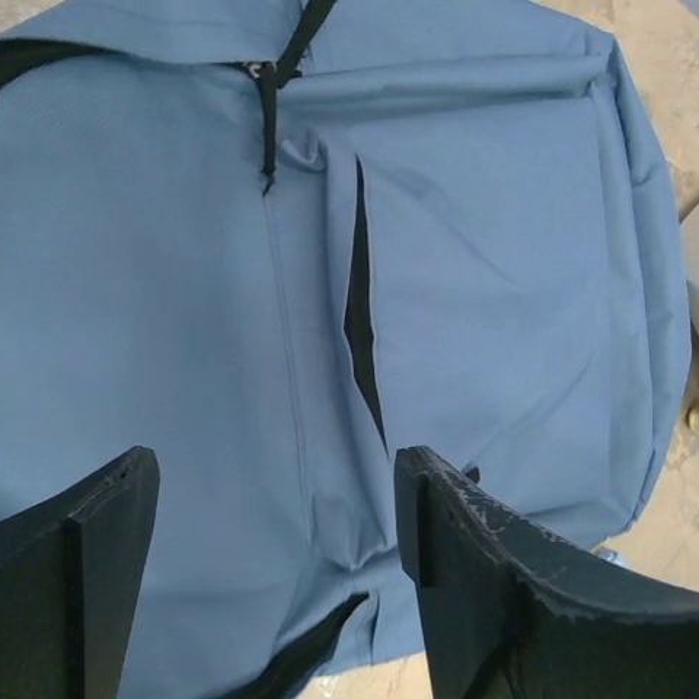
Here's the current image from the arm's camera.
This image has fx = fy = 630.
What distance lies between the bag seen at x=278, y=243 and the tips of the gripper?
168 mm

